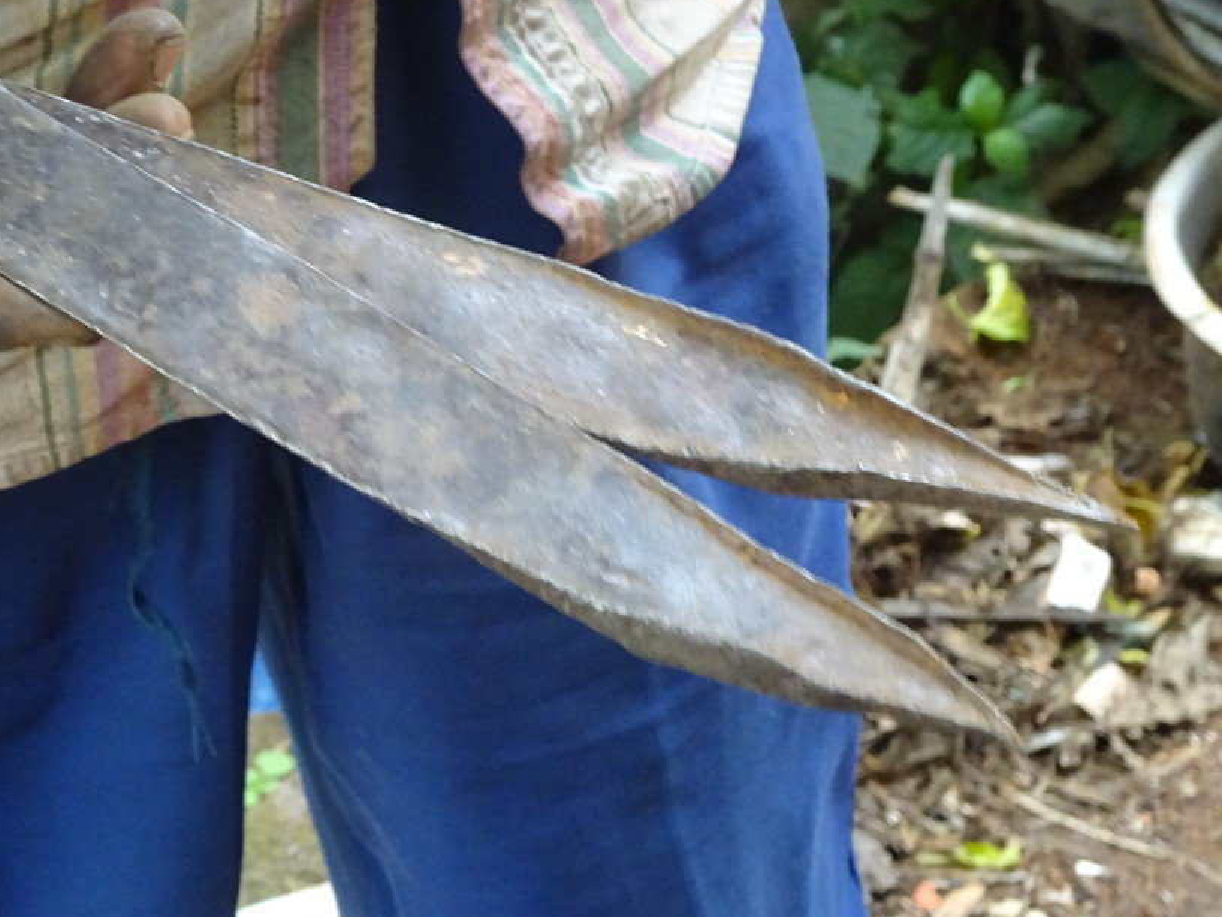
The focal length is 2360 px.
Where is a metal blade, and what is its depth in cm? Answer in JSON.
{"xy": [605, 349], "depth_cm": 50.5}
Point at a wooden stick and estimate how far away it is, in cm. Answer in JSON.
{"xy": [1028, 229], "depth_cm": 114.1}
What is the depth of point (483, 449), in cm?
47.1
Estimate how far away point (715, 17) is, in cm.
58.0
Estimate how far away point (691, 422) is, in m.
0.501
